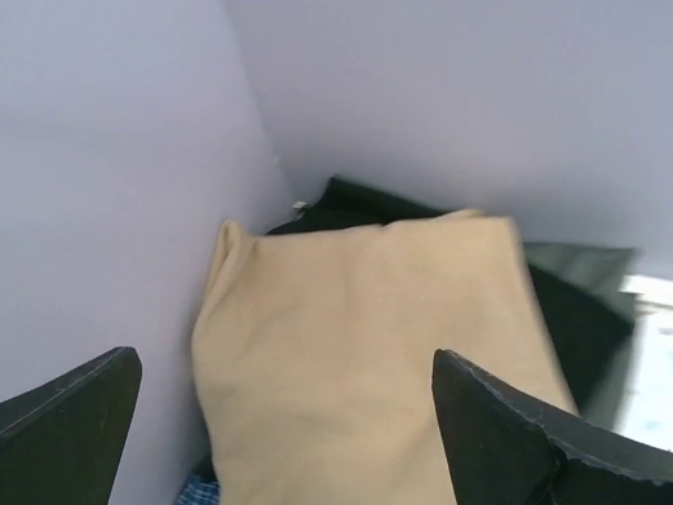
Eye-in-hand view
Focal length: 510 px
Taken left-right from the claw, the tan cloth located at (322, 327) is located 1.6 centimeters to the right.
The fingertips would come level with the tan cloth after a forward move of 12.8 centimeters.
